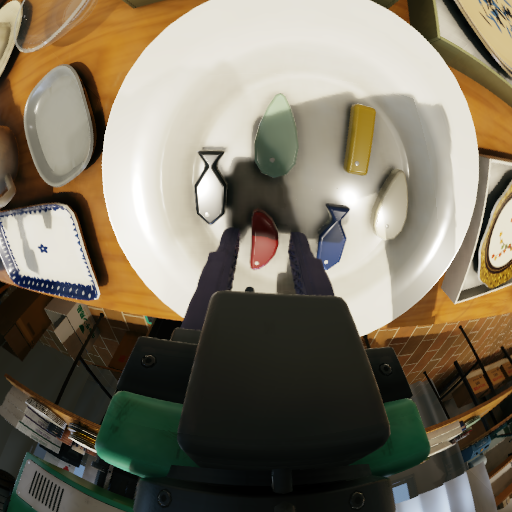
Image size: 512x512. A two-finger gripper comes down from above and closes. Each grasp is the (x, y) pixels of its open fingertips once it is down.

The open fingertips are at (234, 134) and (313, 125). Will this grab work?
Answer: Yes

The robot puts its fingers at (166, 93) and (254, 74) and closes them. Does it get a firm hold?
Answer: No

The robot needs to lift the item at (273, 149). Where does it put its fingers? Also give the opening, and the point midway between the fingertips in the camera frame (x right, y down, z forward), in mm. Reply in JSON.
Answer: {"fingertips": [[237, 136], [313, 137]], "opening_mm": 49, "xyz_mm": [13, -77, 136]}

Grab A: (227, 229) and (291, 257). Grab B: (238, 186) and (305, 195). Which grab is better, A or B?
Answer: A

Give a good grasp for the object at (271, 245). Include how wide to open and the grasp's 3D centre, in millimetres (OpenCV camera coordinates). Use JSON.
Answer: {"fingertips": [[236, 236], [293, 240]], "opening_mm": 42, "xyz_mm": [7, -13, 170]}

